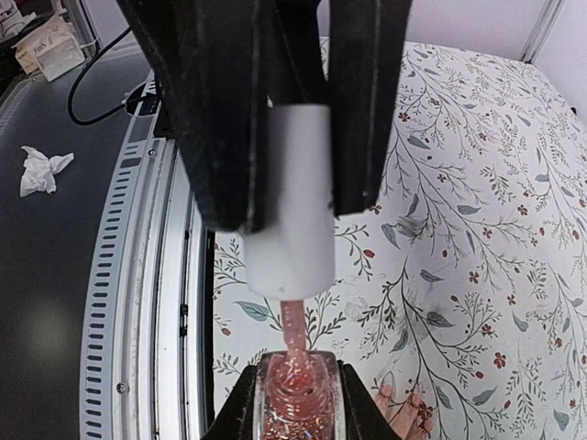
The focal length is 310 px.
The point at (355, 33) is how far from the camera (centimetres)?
3.8 centimetres.
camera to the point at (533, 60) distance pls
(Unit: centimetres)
56.3 centimetres.
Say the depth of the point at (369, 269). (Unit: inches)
11.6 inches.
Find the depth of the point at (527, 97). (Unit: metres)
0.462 metres.
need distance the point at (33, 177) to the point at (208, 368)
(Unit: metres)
0.343 metres.
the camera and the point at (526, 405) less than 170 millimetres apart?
No.
